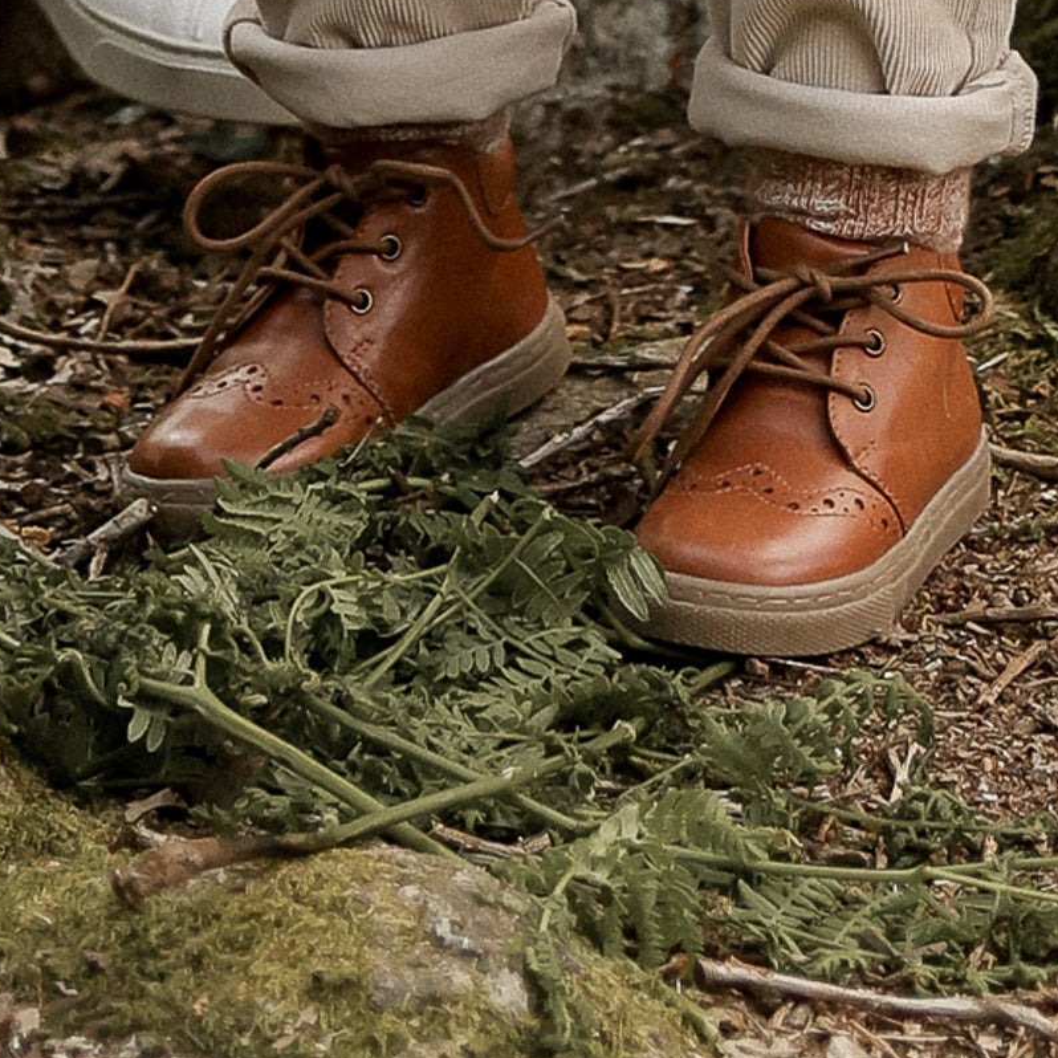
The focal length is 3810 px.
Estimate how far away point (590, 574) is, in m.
0.962
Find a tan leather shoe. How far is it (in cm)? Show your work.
Location: (354, 316)
Edge pixels: (126, 470), (517, 212)
Size in pixels = √((517 − 126)² + (470 − 212)²) = 468 px
True size ≈ 13.2 cm
Depth = focal length × true size / size in pixels = 3810 × 13.2 / 468 = 107.5 cm
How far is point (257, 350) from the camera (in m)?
1.057
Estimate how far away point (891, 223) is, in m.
1.035
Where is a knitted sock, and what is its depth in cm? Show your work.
Location: (865, 200)
Edge pixels: (751, 180), (965, 218)
Size in pixels = √((965 − 751)² + (218 − 180)²) = 217 px
True size ≈ 5.9 cm
Depth = focal length × true size / size in pixels = 3810 × 5.9 / 217 = 103.6 cm
